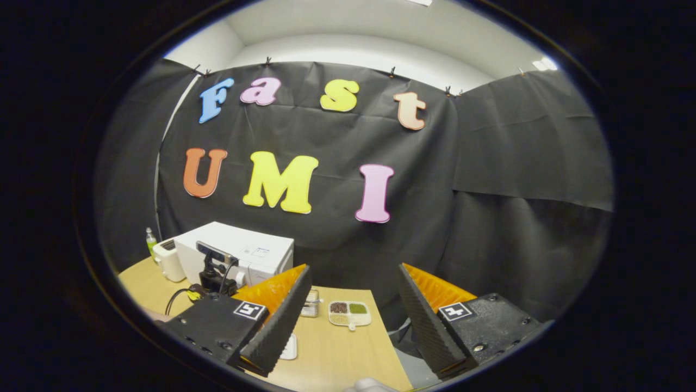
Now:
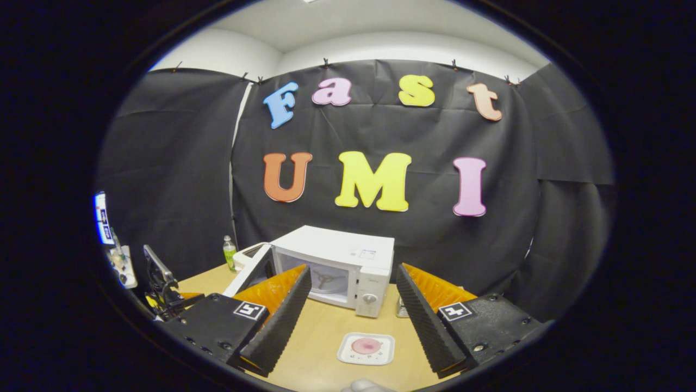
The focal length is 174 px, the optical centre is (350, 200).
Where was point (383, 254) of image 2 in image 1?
[275, 253]
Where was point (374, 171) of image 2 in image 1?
[281, 172]
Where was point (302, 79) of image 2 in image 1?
[240, 75]
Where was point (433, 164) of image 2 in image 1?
[340, 169]
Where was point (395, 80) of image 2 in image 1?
[322, 84]
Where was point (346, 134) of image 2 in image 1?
[261, 134]
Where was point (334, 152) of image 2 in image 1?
[247, 151]
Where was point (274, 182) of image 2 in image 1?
[192, 176]
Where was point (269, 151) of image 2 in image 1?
[192, 145]
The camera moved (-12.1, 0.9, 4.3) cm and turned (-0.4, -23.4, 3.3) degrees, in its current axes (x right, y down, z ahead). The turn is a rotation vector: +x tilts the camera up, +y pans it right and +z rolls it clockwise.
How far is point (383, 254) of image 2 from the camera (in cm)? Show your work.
In image 1: (275, 253)
Lens distortion: too large to triangulate
Depth ≈ 53.4 cm
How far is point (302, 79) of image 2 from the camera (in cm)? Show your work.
In image 1: (240, 75)
Lens distortion: too large to triangulate
Depth ≈ 83.5 cm
